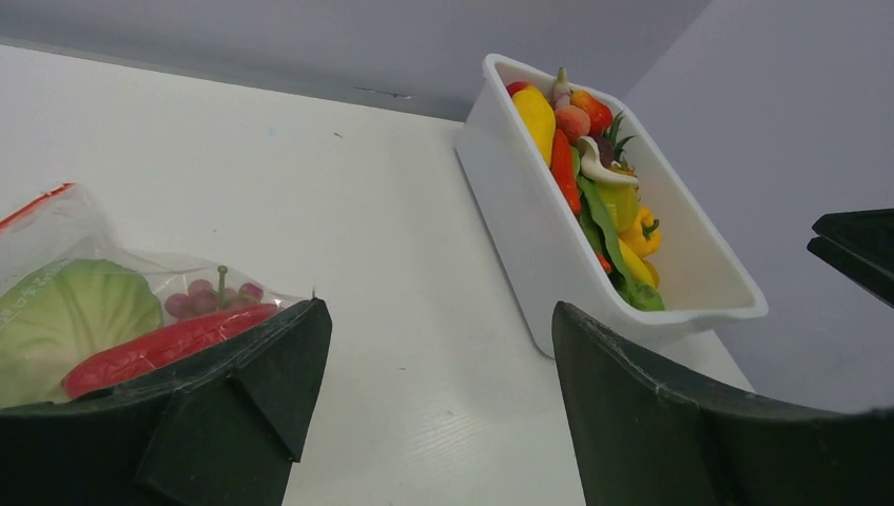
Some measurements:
Measured from the fingertips, the cabbage @ column 82, row 306 is 243 millimeters away.
The camera sees the long red chili @ column 185, row 337 at a depth of 283 millimeters.
The left/right gap between the gripper fingers and the long red chili @ column 185, row 337 measures 163 millimeters left.
